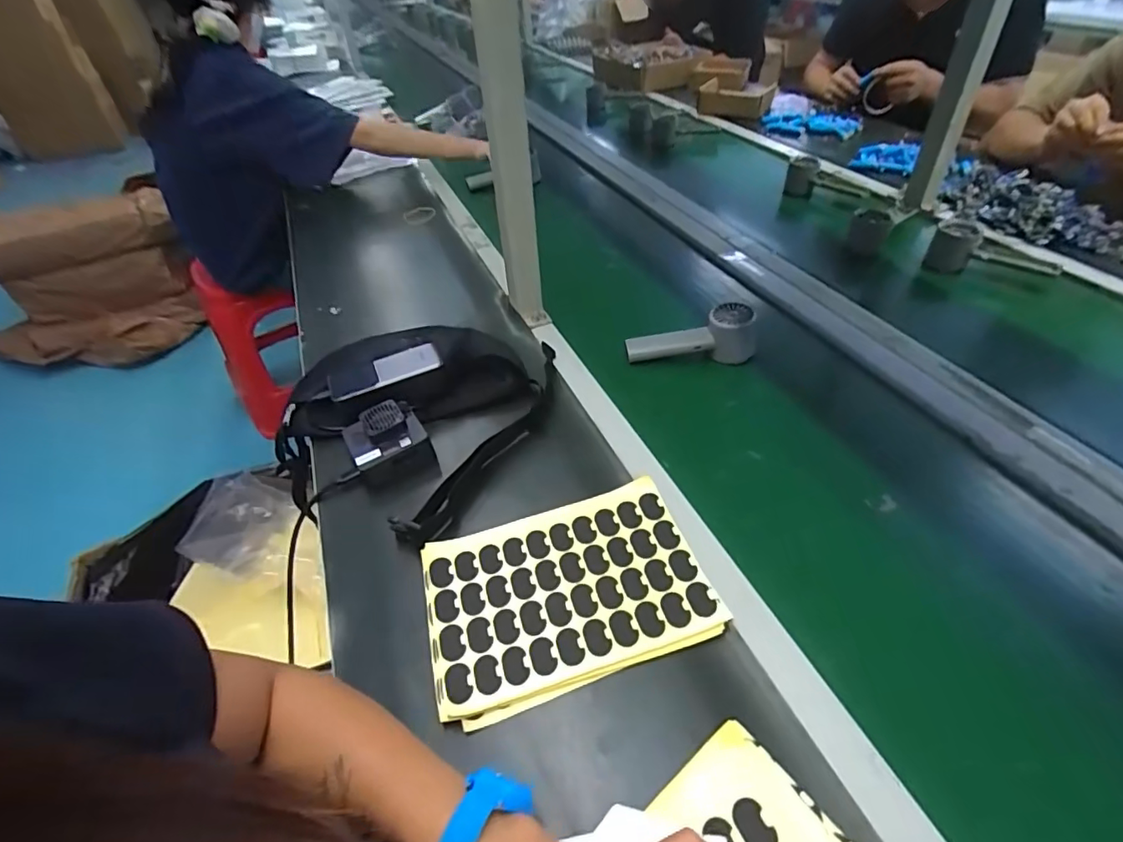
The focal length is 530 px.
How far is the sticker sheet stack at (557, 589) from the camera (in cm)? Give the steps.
Endpoints: (437, 711), (722, 599)
Physical span ≈ 25.7 cm
Span in the image = √((722 − 437)² + (711 − 599)²) = 306 px
Depth = focal length × physical span / span in the image = 530 × 25.7 / 306 = 44.5 cm
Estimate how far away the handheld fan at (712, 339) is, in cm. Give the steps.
Endpoints: (625, 340), (755, 342)
Physical span ≈ 16.0 cm
Span in the image = √((755 − 625)² + (342 − 340)²) = 130 px
Depth = focal length × physical span / span in the image = 530 × 16.0 / 130 = 65.2 cm
